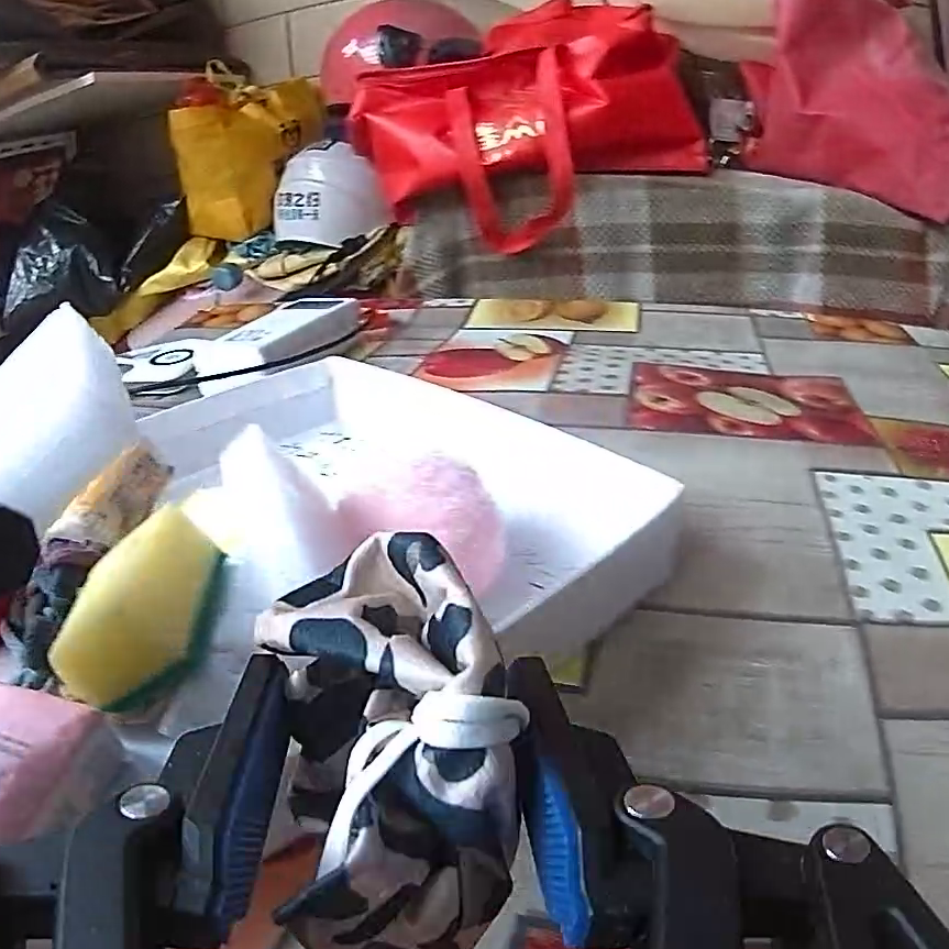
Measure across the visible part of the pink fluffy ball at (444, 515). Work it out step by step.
Actual size ≈ 5.5 cm
Edges: (372, 480), (505, 545)
Apparent size = √((505 − 372)² + (545 − 480)²) = 148 px
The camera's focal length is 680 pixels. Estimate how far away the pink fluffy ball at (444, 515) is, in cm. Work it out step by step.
Depth = focal length × actual size / apparent size = 680 × 5.5 / 148 = 25.3 cm
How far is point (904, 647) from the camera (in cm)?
19.8
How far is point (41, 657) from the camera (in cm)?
21.7
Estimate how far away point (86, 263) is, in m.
0.95
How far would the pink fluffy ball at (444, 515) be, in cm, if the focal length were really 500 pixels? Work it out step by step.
Depth = focal length × actual size / apparent size = 500 × 5.5 / 148 = 18.6 cm
